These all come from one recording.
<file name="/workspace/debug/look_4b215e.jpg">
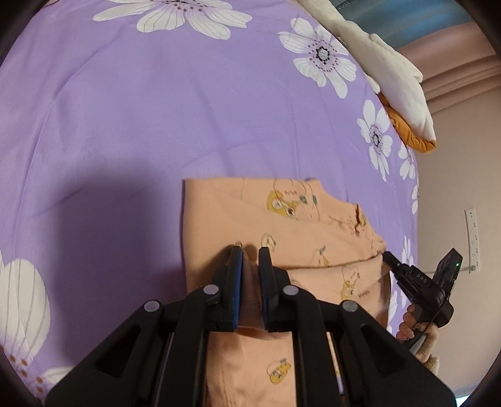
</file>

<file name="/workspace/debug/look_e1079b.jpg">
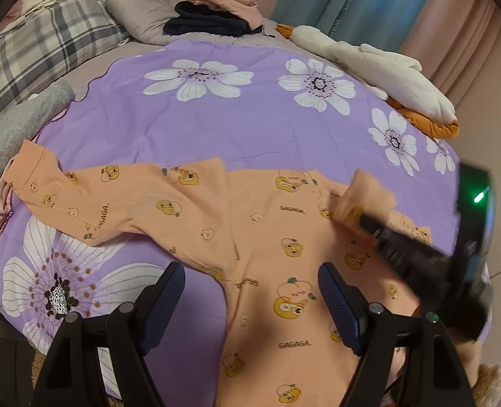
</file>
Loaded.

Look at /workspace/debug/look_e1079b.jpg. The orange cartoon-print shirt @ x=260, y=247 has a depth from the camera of two hundred fifteen millimetres.
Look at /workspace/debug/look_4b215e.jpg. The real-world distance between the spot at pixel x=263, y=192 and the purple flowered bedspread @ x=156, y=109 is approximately one hundred seven millimetres.
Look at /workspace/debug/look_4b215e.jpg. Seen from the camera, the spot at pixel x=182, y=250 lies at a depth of one hundred eleven millimetres.
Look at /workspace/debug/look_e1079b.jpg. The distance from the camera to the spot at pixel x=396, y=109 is five hundred ninety-six millimetres.
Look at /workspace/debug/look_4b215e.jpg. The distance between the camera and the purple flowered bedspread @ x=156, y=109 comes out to one hundred eighteen millimetres.
